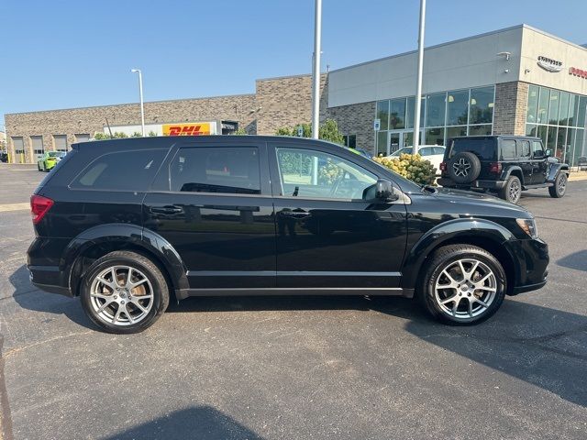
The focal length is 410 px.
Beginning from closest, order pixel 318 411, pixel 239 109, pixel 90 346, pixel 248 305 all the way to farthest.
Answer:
pixel 318 411 < pixel 90 346 < pixel 248 305 < pixel 239 109

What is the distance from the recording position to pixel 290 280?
3820mm

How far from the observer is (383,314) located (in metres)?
4.14

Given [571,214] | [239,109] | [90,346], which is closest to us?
[90,346]

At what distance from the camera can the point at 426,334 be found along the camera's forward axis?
374 centimetres

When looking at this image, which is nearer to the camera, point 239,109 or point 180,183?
point 180,183

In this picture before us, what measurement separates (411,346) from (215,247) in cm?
193

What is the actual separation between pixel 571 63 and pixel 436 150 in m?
11.2

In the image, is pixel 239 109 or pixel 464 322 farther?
pixel 239 109

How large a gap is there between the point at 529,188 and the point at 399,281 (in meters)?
10.2

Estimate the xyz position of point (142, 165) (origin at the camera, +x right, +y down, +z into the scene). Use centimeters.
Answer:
(-141, -51, 381)

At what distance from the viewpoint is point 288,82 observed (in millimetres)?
33875

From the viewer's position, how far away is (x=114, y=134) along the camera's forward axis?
36.9 m

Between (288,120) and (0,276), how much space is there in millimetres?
30566

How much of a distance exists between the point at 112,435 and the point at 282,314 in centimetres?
199

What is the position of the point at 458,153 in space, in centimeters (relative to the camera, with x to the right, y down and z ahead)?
(435, -176, 1077)

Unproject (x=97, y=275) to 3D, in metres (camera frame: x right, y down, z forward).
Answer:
(-1.78, 0.51, 3.71)

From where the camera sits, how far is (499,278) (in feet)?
12.7

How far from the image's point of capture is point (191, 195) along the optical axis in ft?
12.1

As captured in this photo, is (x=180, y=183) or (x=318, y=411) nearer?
(x=318, y=411)

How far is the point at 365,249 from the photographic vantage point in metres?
3.78

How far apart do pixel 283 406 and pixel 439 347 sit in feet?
5.01

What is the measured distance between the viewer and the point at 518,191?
37.2ft
